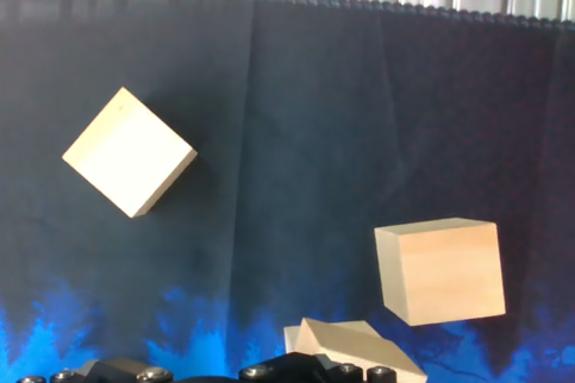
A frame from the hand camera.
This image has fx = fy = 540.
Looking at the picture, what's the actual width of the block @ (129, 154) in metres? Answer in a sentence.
I'd estimate 0.063 m.
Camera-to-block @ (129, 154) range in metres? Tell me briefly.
Depth: 0.343 m.
